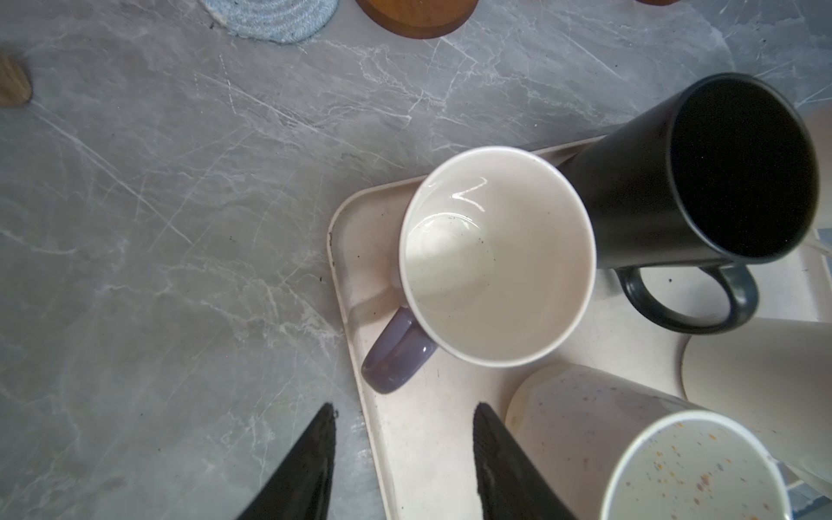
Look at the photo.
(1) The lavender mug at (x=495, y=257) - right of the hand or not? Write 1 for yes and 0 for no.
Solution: 1
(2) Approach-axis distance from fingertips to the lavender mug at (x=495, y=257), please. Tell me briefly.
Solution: Roughly 0.122 meters.
